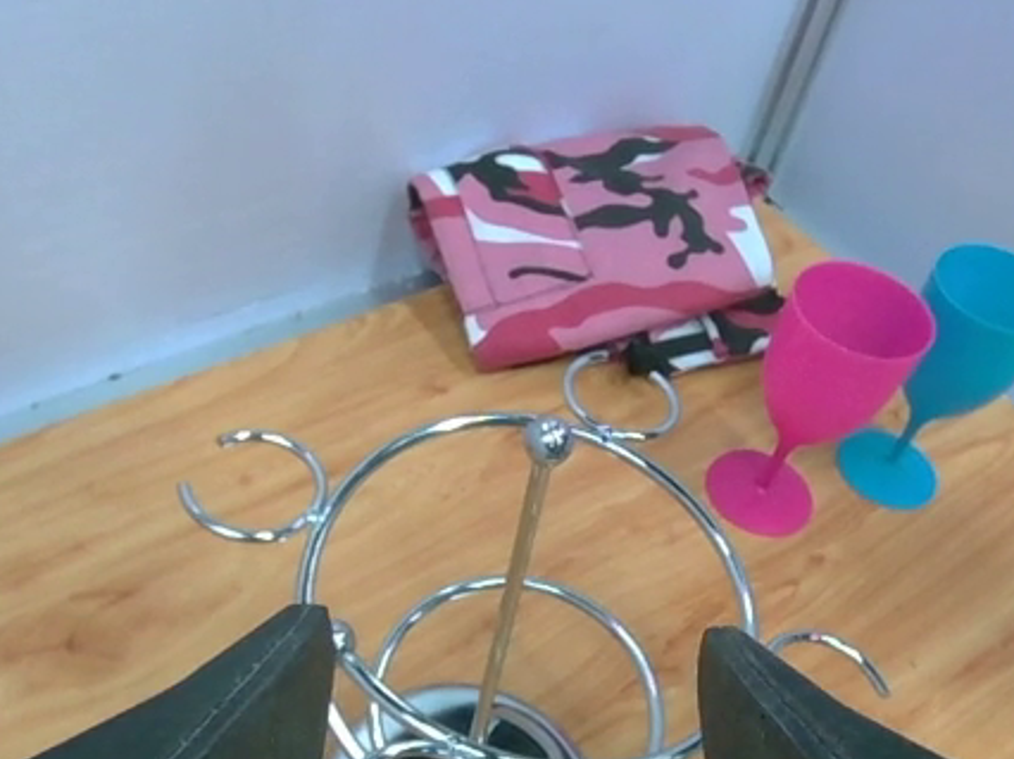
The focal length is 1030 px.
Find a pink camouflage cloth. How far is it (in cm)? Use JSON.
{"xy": [591, 236], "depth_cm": 72.8}
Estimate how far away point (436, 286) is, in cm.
80.1
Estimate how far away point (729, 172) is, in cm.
77.4
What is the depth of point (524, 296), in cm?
71.3
